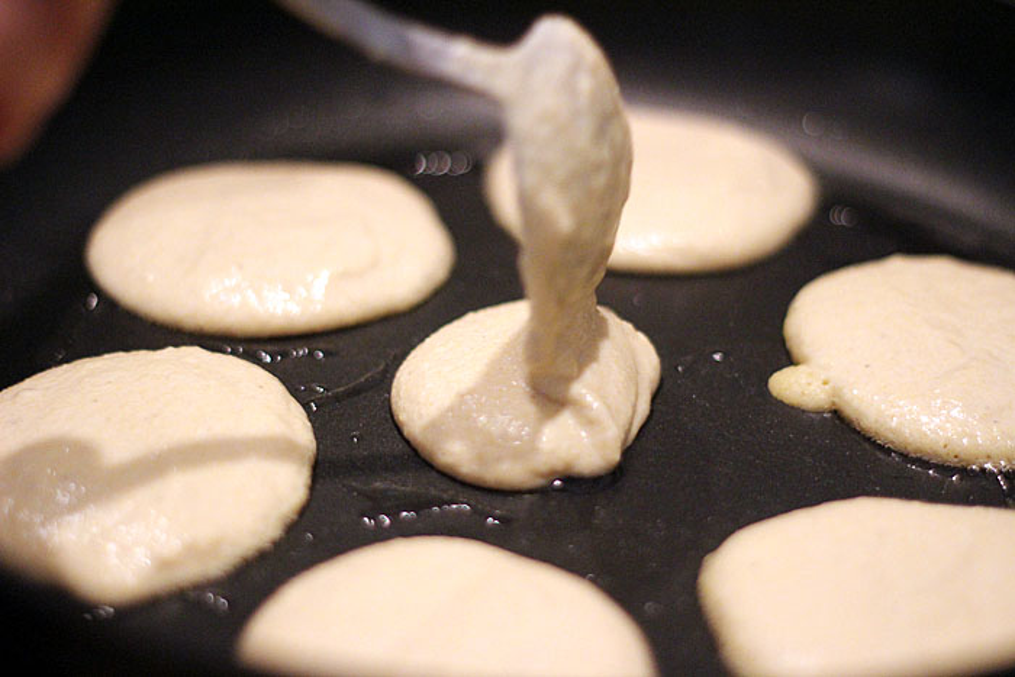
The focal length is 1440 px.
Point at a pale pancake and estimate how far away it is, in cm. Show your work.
Position in the image: (271, 248)
Endpoints: (86, 251), (451, 242)
Size in the image = sqrt((451 - 86)^2 + (251 - 242)^2) = 365 px
Real size ≈ 7.5 cm
Depth = focal length * real size / size in the image = 1440 * 7.5 / 365 = 29.6 cm
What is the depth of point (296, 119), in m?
0.35
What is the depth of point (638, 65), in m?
0.36
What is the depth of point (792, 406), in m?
0.27
